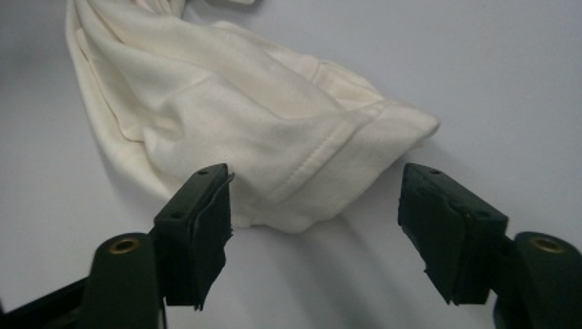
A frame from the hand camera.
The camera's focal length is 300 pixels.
Given the spot at pixel (29,241) and the cloth at pixel (240,117), return the one closer to the camera.
the cloth at pixel (240,117)
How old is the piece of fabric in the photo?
The photo doesn't show how old the fabric is, so I can't tell.
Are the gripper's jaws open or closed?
Open
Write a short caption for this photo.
A cream-colored cloth lies on a pale surface in front of a dark two-jawed gripper.
camera to the spot at pixel (55,270) distance pls
[centimeters]
around 14.6 centimeters
